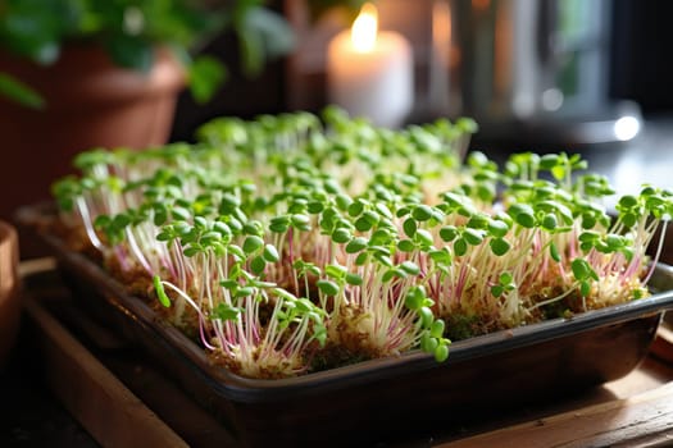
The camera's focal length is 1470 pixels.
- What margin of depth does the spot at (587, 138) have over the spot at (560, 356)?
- By about 38 centimeters.
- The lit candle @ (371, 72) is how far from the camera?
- Around 119 centimeters.
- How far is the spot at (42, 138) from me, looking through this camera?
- It's roughly 101 centimeters from the lens.
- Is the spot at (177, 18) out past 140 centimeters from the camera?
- no
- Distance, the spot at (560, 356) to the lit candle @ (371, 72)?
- About 53 centimeters apart.
